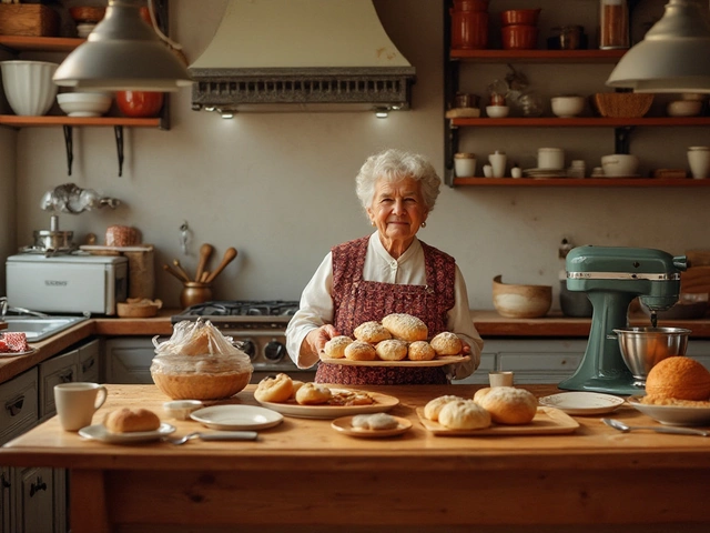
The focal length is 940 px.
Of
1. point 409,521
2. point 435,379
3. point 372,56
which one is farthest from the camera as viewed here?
point 372,56

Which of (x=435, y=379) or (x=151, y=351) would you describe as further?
(x=151, y=351)

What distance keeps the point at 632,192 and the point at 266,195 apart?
1.91 metres

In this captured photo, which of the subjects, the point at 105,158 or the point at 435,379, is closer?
the point at 435,379

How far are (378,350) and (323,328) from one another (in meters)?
0.32

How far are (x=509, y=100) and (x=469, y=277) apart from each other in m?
0.93

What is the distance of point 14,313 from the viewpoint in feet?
14.5

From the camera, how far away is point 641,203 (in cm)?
492

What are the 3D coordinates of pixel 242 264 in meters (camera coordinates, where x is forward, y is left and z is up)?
(4.98, 0.59, 0.01)

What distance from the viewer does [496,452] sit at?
202 centimetres

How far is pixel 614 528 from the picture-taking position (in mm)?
2148

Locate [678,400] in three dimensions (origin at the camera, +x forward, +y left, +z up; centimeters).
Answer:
(229, -78, -32)

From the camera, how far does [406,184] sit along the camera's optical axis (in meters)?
3.17

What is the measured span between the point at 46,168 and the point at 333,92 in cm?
162

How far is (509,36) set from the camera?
4621 millimetres

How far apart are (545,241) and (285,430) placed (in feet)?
9.91

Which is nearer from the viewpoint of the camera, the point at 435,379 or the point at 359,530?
the point at 359,530

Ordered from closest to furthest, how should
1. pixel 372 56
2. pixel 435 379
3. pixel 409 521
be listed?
pixel 409 521 < pixel 435 379 < pixel 372 56

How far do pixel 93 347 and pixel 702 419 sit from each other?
113 inches

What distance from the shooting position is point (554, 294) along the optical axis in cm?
493

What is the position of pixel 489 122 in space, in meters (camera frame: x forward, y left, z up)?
(4.61, -0.66, 0.70)

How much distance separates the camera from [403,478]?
6.87 feet

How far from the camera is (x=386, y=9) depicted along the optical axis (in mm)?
4836
